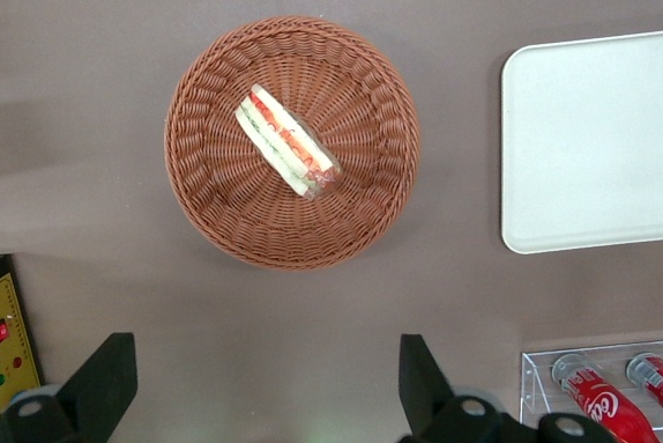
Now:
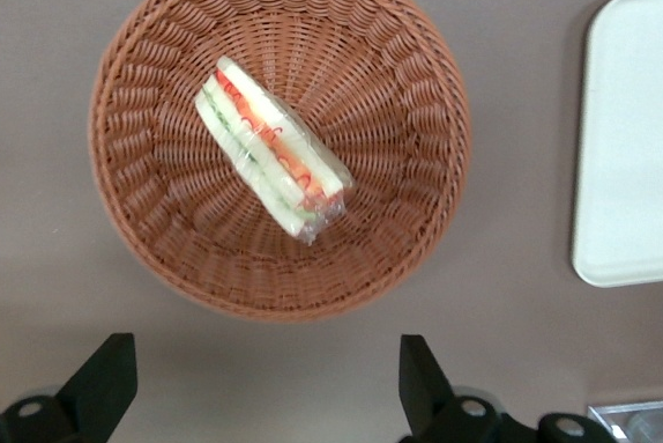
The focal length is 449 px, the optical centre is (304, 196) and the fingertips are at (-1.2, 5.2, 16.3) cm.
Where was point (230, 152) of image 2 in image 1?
[259, 145]
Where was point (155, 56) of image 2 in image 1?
[210, 83]
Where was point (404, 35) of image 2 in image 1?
[375, 72]
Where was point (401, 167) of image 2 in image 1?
[375, 162]
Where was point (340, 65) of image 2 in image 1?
[333, 91]
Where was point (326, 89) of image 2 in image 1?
[323, 107]
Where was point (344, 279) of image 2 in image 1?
[335, 241]
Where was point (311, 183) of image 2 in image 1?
[312, 162]
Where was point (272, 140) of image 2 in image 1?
[287, 137]
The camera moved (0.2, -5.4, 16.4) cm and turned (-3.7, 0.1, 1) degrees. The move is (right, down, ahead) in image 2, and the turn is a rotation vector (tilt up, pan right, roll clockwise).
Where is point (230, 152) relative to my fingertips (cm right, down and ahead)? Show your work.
Match in image 1: (259, 145)
Lens distortion: small
Corrected for the turn = (259, 145) rotated by (3.7, -0.1, -1) degrees = (257, 116)
Parallax in y = 116 - 152 = -36 px
Pixels from centre = 116 - 196 = -80 px
Depth = (focal length * move down - pixels from centre * move ahead) / parallax = (449 * (-5.4) - (-80) * 16.4) / (-36) = (-2424.6 - (-1312)) / (-36) = -1112.6 / (-36) = 30.9 cm
Right of the camera = (x - centre x) * depth / focal length = (230 - 304) * 30.9 / 449 = -5.1 cm
Down from the camera = (y - centre y) * depth / focal length = (152 - 196) * 30.9 / 449 = -3.0 cm
Offset = (right, down, depth) - fingertips = (-5.1, -3.0, 30.9) - (-1.2, 5.2, 16.3) = (-3.9, -8.2, 14.6) cm
If I closed now, would that point be between the fingertips? no
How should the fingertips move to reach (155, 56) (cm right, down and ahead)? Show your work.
Match in image 1: (210, 83)
Lens distortion: small
Corrected for the turn = (210, 83) rotated by (3.7, -0.1, -1) degrees = (205, 53)
Parallax in x = 205 - 155 = 50 px
Pixels from centre = 205 - 304 = -99 px
Depth = (focal length * move right - pixels from centre * move ahead) / parallax = (449 * 0.2 - (-99) * 16.4) / 50 = (89.8 - (-1623.6)) / 50 = 1713.4 / 50 = 34.3 cm
Right of the camera = (x - centre x) * depth / focal length = (155 - 304) * 34.3 / 449 = -11.4 cm
Down from the camera = (y - centre y) * depth / focal length = (56 - 196) * 34.3 / 449 = -10.7 cm
Offset = (right, down, depth) - fingertips = (-11.4, -10.7, 34.3) - (-1.2, 5.2, 16.3) = (-10.2, -15.9, 18.0) cm
If I closed now, would that point be between the fingertips? no
